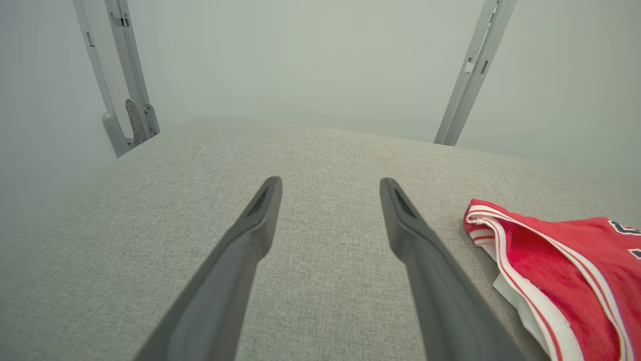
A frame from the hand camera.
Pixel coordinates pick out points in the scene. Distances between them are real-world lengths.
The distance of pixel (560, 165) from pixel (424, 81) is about thirty-eight centimetres.
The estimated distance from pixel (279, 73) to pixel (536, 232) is seventy centimetres.
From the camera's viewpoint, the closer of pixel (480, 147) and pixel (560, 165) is pixel (560, 165).
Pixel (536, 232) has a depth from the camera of twenty-two centimetres.
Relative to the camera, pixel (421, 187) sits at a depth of thirty-two centimetres.
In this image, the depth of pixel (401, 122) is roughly seventy-six centimetres.
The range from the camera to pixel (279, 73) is seventy-three centimetres.
